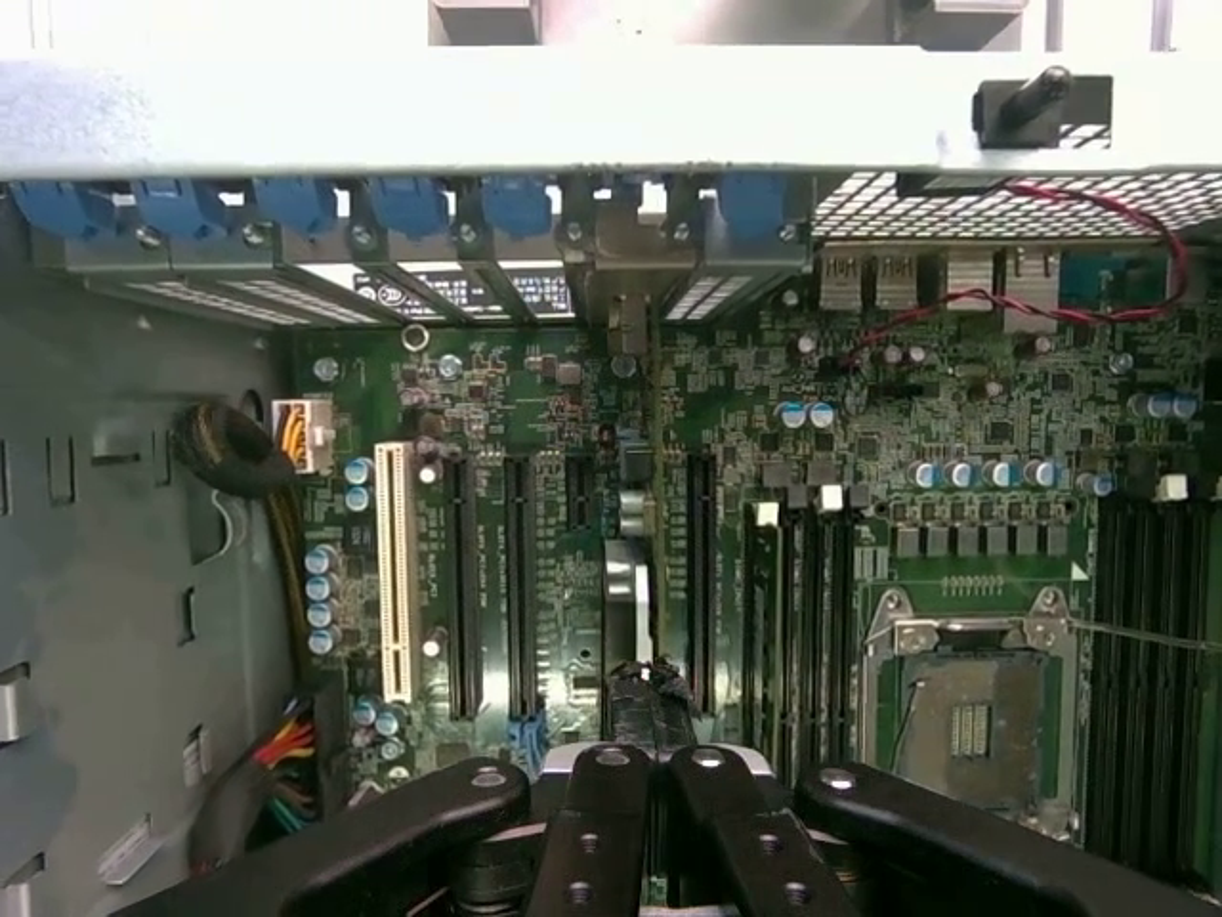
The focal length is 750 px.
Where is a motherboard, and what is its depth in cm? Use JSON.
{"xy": [884, 568], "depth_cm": 25.9}
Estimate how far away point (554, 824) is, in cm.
8.8
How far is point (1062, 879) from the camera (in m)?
0.078
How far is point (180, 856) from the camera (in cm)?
19.2
